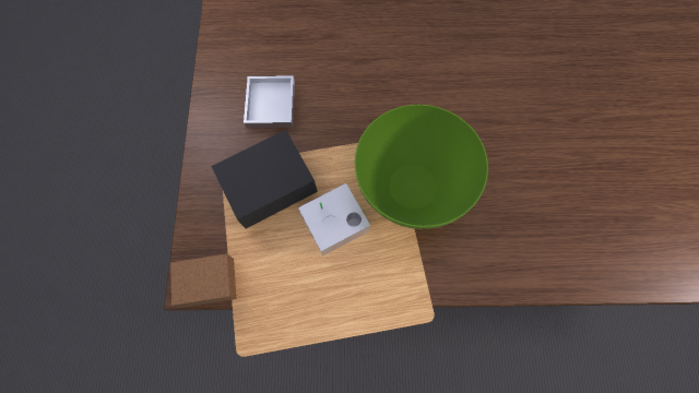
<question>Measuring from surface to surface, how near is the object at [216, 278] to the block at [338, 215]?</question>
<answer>0.167 meters</answer>
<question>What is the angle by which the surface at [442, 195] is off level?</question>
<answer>45 degrees</answer>
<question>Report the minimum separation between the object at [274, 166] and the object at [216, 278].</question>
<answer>0.067 meters</answer>
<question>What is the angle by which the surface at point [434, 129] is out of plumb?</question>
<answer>26 degrees</answer>
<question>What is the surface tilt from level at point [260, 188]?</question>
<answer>0 degrees</answer>
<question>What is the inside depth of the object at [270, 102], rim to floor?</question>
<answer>0.018 meters</answer>
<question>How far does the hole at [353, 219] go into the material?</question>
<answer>0.045 meters</answer>
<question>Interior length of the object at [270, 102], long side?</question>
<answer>0.113 meters</answer>
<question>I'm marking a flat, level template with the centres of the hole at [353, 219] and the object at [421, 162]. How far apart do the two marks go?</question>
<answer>0.157 meters</answer>
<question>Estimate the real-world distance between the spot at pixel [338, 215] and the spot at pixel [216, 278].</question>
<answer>0.269 meters</answer>
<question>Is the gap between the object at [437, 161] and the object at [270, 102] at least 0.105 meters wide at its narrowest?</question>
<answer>Yes</answer>
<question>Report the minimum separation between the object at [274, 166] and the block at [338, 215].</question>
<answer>0.028 meters</answer>
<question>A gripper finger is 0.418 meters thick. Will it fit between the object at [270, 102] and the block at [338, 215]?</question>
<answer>No</answer>
